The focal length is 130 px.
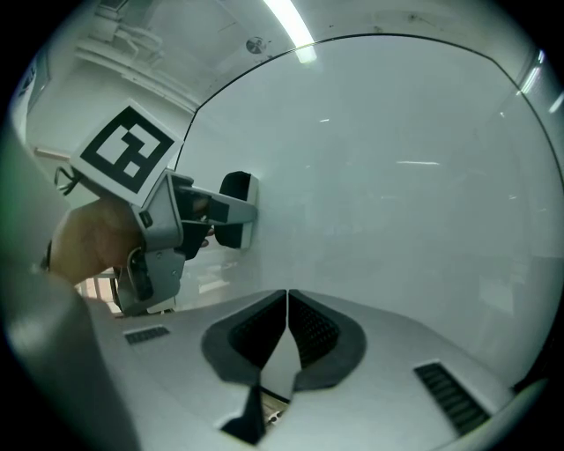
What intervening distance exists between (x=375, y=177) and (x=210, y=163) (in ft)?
1.079

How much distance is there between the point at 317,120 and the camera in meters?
0.160

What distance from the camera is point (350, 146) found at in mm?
138

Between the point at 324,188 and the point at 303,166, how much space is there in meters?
0.043

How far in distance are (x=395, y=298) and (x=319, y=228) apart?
0.111m

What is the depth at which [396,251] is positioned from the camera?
0.108 metres

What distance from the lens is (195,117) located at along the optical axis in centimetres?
42.0

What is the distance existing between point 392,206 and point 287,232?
0.121 meters

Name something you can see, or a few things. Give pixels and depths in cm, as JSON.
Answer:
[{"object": "eraser", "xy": [235, 185], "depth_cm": 17.8}]

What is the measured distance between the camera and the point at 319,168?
0.505 feet

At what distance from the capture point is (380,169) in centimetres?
12.1

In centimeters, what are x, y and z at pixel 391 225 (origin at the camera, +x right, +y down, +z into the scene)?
(10.8, 0.1, 11.3)

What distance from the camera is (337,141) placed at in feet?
0.477

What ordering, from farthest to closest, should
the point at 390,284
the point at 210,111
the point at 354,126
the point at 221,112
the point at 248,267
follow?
the point at 210,111, the point at 221,112, the point at 248,267, the point at 354,126, the point at 390,284

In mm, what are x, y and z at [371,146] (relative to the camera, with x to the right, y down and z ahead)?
(101, -91, 126)

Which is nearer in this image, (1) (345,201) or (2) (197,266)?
(1) (345,201)

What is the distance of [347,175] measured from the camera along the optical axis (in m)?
0.137

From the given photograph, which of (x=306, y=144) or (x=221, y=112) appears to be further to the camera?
(x=221, y=112)
